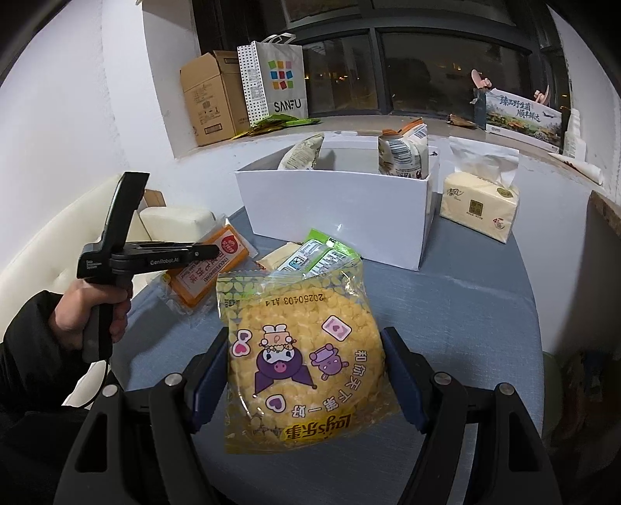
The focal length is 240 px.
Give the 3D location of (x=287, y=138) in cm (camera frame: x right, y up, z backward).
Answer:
(-4.8, 33.2, -54.3)

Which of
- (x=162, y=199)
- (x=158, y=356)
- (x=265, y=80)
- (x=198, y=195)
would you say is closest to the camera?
(x=158, y=356)

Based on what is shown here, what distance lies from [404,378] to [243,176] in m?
0.339

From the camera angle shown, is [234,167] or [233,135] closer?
[234,167]

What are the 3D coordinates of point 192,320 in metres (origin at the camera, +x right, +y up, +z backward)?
(-0.141, -0.064, -0.267)

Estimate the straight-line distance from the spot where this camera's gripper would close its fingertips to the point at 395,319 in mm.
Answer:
134

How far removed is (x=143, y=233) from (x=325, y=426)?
1398mm

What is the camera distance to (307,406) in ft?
0.268

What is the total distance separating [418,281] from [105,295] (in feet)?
1.112

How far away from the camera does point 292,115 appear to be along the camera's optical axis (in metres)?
0.868

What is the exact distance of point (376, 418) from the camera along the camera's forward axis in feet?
0.285

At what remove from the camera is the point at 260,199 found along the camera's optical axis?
34.5 cm

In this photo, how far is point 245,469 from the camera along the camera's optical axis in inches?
5.29

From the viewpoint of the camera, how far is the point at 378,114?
0.818 metres

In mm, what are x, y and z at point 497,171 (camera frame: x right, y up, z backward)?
(294, 149, -257)

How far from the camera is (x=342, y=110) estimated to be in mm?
901

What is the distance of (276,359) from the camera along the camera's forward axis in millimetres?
94

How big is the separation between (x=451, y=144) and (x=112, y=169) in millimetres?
1533

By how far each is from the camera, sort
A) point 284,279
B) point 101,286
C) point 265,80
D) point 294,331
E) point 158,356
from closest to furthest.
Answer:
point 294,331, point 284,279, point 101,286, point 158,356, point 265,80

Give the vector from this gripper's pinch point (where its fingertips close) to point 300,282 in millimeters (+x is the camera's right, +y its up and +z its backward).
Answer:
(-4, 29, 6)

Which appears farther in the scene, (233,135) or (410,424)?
(233,135)

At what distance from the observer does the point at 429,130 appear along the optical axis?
0.438m

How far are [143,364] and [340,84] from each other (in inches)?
45.45

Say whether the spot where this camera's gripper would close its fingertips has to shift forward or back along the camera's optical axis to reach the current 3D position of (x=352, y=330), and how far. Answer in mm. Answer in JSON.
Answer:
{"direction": "back", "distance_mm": 26}

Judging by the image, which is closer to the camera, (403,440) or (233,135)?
(403,440)

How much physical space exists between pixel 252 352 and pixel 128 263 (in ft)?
0.539

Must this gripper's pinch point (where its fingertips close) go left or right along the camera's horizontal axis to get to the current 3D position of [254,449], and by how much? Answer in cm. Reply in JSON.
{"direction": "left", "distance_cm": 2.3}
